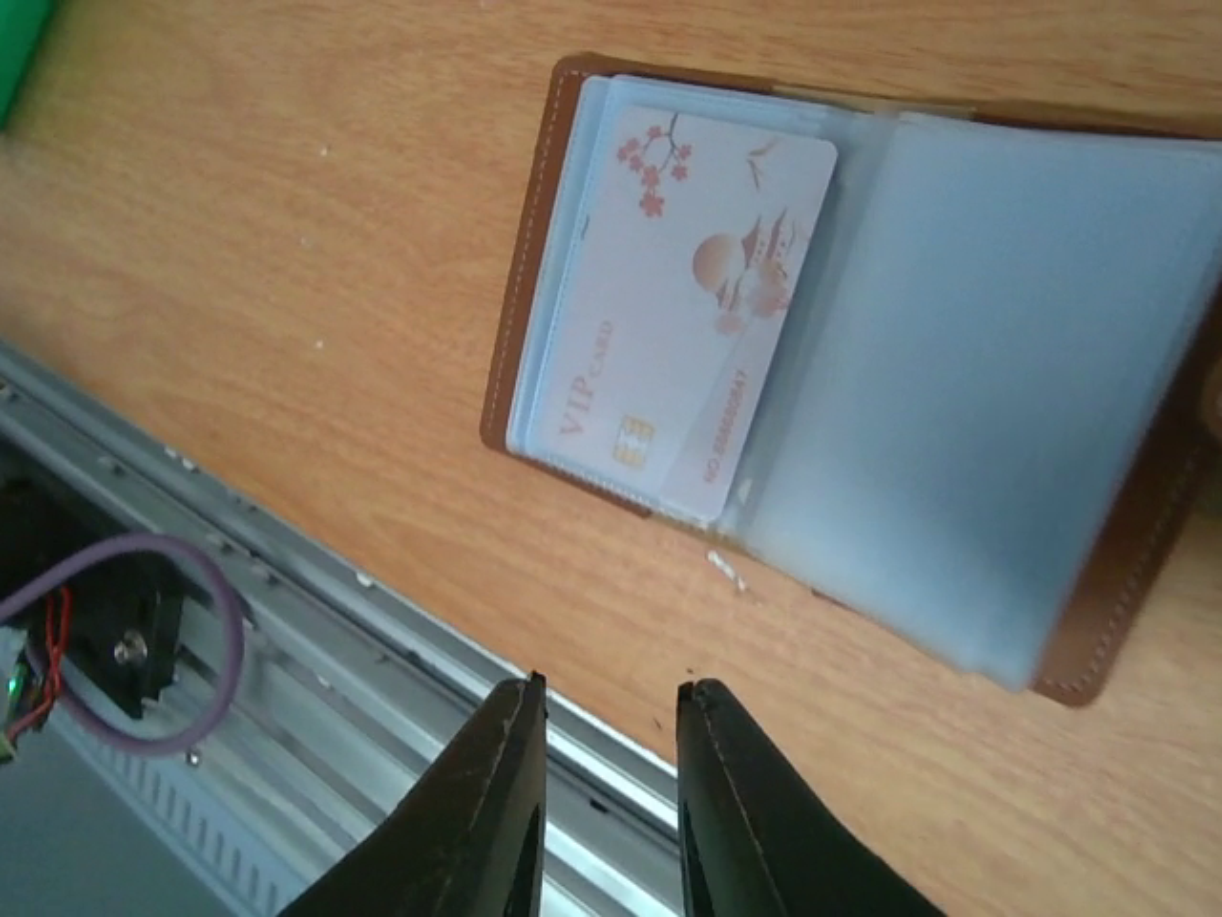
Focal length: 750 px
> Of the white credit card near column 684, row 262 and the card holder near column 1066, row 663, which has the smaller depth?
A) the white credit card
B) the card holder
B)
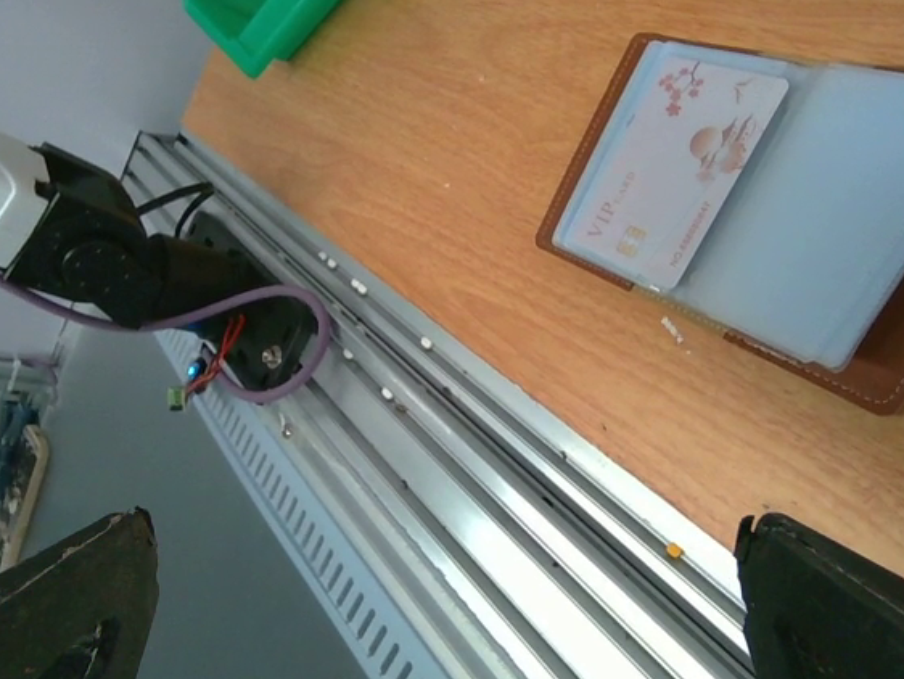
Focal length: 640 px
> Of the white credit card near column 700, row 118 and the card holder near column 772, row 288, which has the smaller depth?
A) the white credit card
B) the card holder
B)
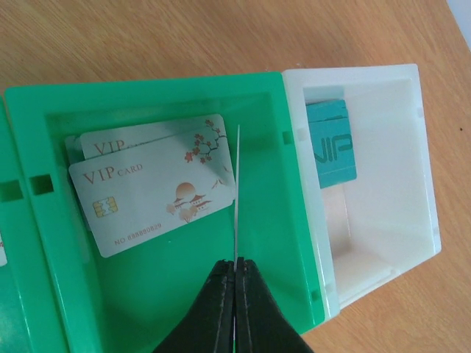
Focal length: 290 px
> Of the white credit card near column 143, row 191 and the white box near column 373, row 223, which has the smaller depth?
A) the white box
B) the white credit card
B)
